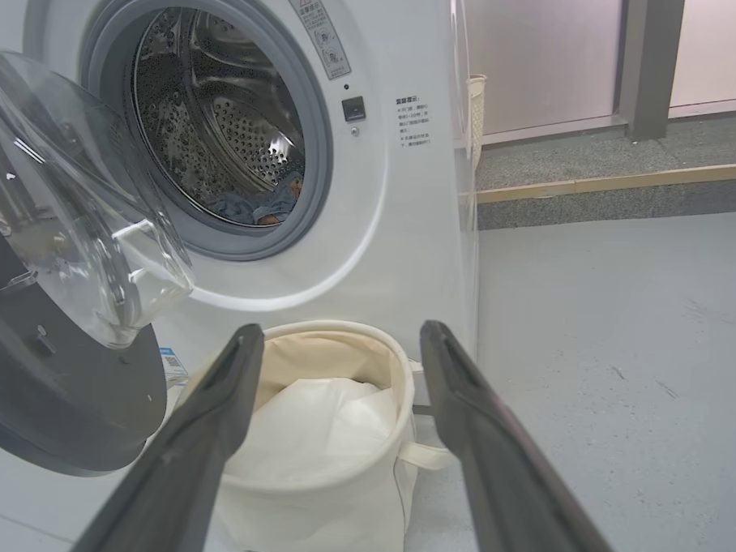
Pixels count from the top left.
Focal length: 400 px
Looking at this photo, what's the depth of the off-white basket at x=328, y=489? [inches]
About 14.0 inches
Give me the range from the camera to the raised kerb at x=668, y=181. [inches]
About 38.4 inches
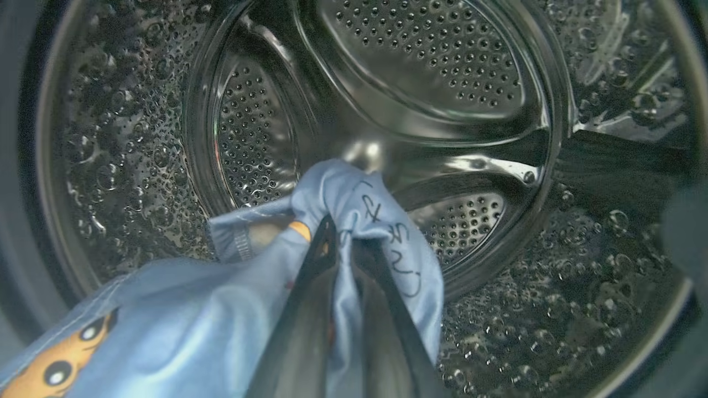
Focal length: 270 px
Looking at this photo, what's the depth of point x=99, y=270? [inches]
About 8.0 inches
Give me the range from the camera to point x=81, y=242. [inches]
About 7.9 inches
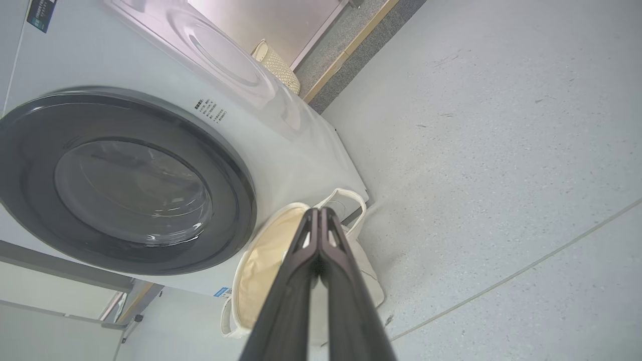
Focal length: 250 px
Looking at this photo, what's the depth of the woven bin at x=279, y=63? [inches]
About 42.1 inches
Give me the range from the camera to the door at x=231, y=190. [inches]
About 19.9 inches
